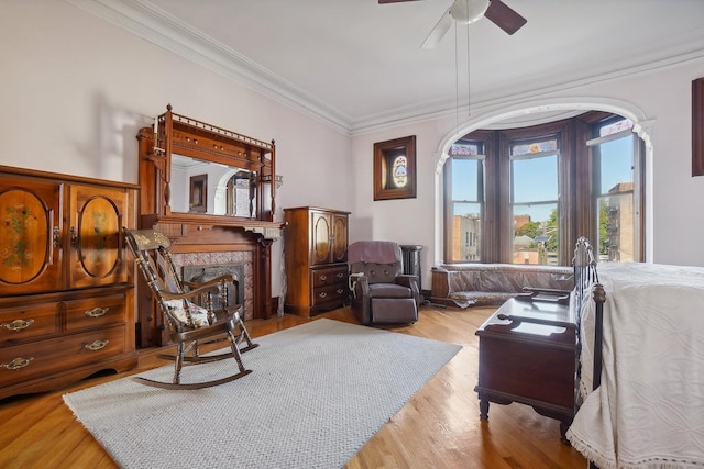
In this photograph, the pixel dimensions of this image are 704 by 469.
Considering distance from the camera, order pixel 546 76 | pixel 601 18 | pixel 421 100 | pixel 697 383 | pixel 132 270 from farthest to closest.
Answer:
pixel 421 100 > pixel 546 76 > pixel 601 18 > pixel 132 270 > pixel 697 383

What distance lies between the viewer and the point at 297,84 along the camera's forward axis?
4.32 metres

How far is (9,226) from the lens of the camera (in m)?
1.95

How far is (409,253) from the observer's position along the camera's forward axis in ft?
16.3

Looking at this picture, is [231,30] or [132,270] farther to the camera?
[231,30]

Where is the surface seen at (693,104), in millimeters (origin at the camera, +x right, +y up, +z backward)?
(3708, 1409, -3352)

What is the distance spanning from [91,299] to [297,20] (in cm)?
303

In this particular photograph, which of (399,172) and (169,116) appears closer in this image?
(169,116)

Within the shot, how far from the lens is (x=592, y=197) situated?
4.77 m

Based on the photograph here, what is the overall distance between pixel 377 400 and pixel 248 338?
132cm

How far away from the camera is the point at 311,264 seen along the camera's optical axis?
429cm

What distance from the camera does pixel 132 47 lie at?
295 cm

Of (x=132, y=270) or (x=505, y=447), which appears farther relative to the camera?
(x=132, y=270)

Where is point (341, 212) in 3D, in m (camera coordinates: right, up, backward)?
(-0.16, 0.35, -4.86)

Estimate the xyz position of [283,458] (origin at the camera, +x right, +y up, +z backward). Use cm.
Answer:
(-32, -104, -143)

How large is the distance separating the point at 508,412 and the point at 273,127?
4.12 meters

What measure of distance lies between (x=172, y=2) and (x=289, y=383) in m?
3.45

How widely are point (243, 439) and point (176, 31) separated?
12.2 ft

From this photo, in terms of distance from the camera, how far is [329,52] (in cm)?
360

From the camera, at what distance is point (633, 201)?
13.9 feet

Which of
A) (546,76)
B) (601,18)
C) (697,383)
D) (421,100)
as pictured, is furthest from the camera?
(421,100)

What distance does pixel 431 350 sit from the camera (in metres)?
2.87

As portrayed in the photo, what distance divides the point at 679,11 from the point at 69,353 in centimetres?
591
